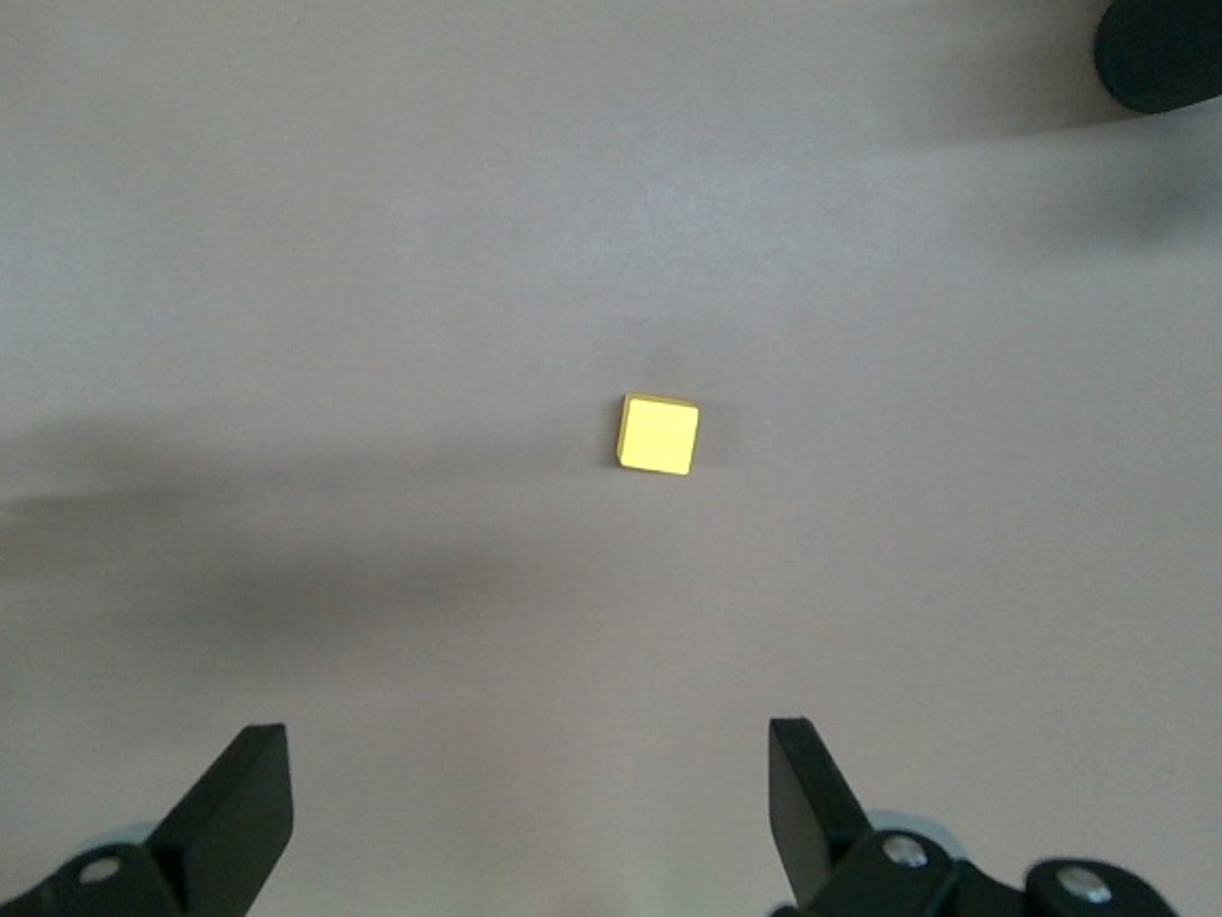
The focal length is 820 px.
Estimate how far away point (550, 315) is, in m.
0.62
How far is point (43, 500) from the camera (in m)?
0.64
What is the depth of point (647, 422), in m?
0.59
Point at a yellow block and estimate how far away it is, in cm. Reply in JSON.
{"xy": [658, 435], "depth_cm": 59.0}
